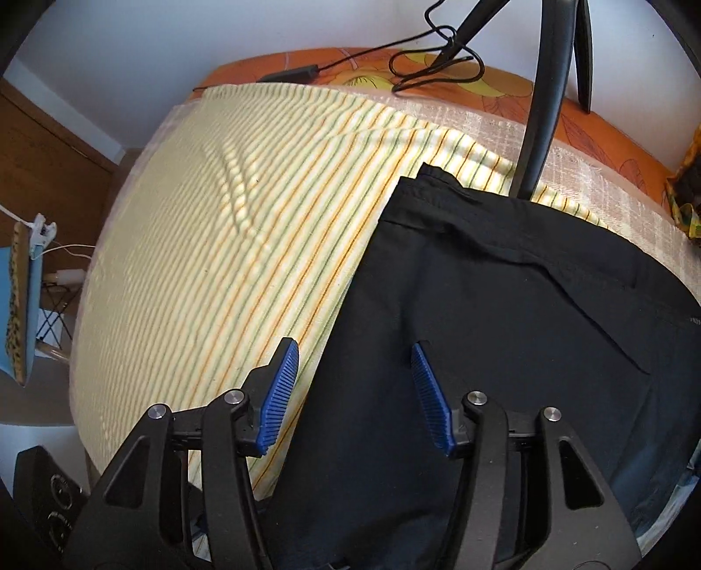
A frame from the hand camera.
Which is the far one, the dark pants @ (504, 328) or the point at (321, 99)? point at (321, 99)
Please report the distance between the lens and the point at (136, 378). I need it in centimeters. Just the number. 16.1
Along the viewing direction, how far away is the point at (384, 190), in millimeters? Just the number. 158
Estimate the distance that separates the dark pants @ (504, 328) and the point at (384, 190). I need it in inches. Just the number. 4.2
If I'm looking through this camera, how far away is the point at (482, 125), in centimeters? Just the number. 15.2
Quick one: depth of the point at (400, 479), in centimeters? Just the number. 11.5
